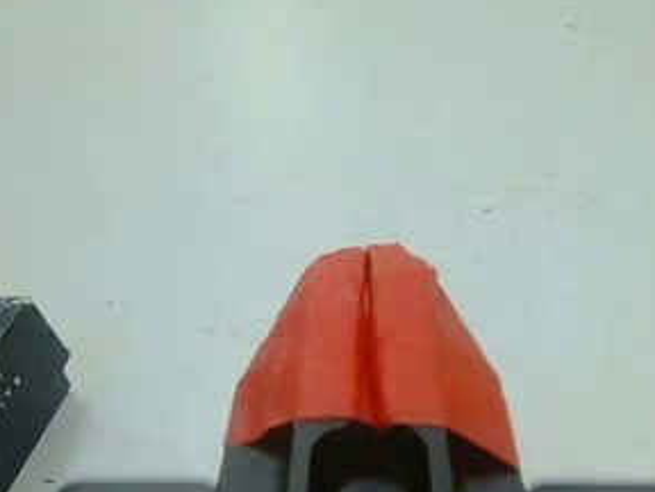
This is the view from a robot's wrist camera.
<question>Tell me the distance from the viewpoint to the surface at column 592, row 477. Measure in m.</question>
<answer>0.168 metres</answer>
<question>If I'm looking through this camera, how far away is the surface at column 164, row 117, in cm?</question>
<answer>37.6 centimetres</answer>
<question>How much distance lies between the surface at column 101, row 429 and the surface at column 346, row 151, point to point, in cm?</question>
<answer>17.8 centimetres</answer>
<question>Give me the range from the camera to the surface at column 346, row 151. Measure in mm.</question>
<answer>326 millimetres</answer>
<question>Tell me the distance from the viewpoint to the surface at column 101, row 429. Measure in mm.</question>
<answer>198 millimetres</answer>
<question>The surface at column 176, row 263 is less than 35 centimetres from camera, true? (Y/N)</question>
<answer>Y</answer>
